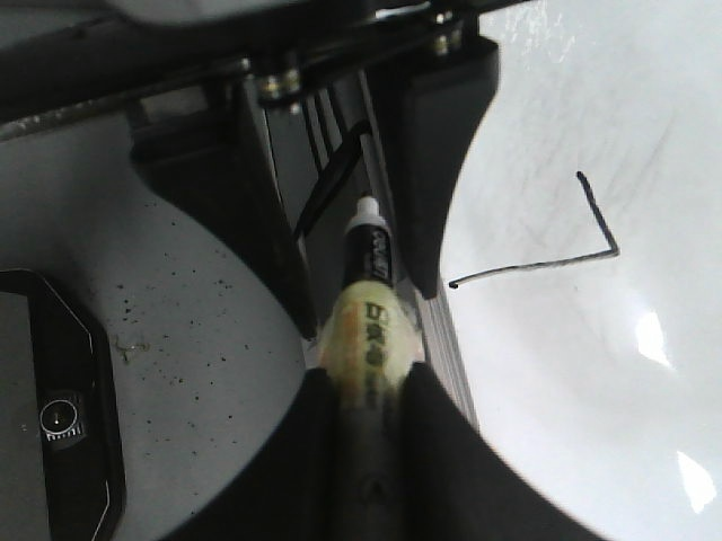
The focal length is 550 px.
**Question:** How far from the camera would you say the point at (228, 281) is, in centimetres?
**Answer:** 111.3 centimetres

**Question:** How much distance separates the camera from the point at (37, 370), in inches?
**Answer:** 32.1 inches

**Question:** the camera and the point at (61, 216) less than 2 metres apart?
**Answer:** yes

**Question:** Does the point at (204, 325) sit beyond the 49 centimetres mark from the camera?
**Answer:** yes

